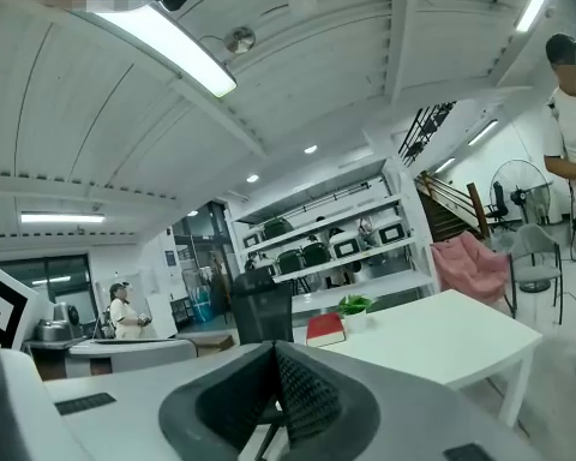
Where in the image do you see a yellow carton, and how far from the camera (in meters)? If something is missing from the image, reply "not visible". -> not visible
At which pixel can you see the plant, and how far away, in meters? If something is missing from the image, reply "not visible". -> (354,305), 0.74 metres
